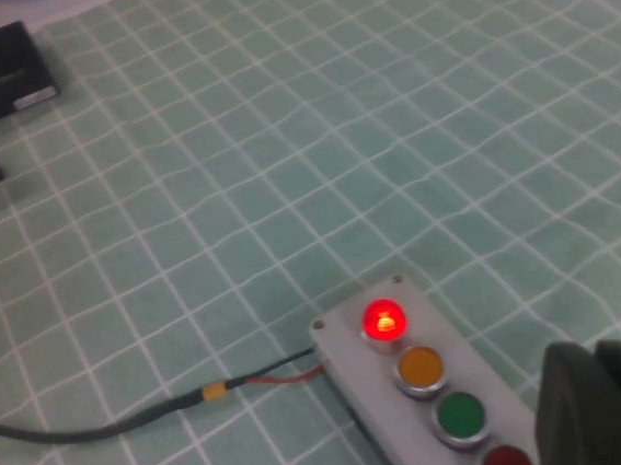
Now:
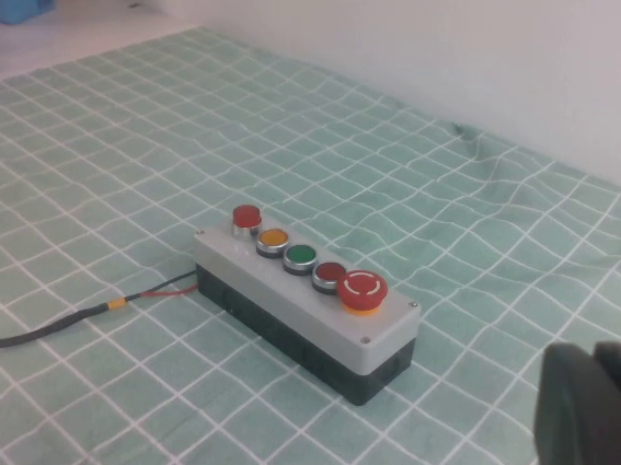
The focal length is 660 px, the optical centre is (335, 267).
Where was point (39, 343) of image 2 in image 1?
[120, 440]
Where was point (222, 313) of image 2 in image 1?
[350, 426]
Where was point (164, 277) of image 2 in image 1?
[282, 349]
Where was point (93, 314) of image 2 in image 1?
[186, 406]
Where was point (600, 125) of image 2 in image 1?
out of view
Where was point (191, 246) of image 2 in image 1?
[323, 290]
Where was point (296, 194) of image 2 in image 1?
[481, 198]
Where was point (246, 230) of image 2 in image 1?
[381, 342]
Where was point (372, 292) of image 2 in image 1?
out of view
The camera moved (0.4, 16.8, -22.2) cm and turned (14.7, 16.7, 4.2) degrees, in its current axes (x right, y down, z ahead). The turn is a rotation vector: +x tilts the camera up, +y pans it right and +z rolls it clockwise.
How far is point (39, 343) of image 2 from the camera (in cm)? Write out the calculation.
Match in image 1: (120, 440)
Lens distortion: small
Corrected for the turn = (120, 440) rotated by (-14.7, -16.7, -4.2) degrees = (-145, 718)
Parallax in y = 718 − 343 = 375 px
Pixels from centre = 718 − 267 = 451 px
Depth = (focal length × move down − pixels from centre × move ahead) / parallax = (660 × 16.8 − 451 × (-22.2)) / 375 = (11088 − (-10012.2)) / 375 = 21100.2 / 375 = 56.3 cm
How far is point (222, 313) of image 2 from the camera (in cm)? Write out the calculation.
Match in image 1: (350, 426)
Lens distortion: small
Corrected for the turn = (350, 426) rotated by (-14.7, -16.7, -4.2) degrees = (164, 638)
Parallax in y = 638 − 313 = 325 px
Pixels from centre = 638 − 267 = 371 px
Depth = (focal length × move down − pixels from centre × move ahead) / parallax = (660 × 16.8 − 371 × (-22.2)) / 325 = (11088 − (-8236.2)) / 325 = 19324.2 / 325 = 59.5 cm
